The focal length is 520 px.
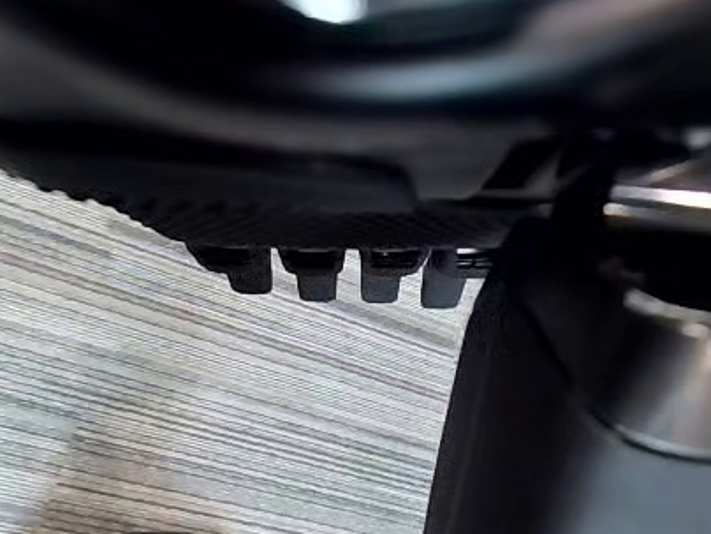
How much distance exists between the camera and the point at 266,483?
1.634 feet

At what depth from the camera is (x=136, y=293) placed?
513 millimetres

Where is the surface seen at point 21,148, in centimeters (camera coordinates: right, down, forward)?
(-3.3, -1.1, 5.4)

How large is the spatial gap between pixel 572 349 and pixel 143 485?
514mm

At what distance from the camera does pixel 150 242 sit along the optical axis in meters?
0.53

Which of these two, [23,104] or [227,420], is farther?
[227,420]

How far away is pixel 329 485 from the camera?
517 millimetres

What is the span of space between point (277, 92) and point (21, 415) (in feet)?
1.70

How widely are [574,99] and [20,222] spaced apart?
56.1 cm

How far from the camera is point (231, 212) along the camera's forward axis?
2.65 inches

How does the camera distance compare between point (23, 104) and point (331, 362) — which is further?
point (331, 362)

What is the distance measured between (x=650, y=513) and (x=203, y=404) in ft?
1.68

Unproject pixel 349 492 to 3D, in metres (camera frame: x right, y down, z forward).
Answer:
(-0.007, 0.237, 0.521)

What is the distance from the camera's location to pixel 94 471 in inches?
17.90

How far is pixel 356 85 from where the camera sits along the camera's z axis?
0.04 metres

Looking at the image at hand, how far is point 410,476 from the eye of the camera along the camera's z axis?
547mm

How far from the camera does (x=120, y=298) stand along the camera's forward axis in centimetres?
50.7

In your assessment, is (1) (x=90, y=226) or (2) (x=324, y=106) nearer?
(2) (x=324, y=106)

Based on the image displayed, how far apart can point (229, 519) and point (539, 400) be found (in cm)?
51.4

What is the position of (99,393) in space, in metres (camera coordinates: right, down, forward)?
(-0.237, 0.118, 0.475)
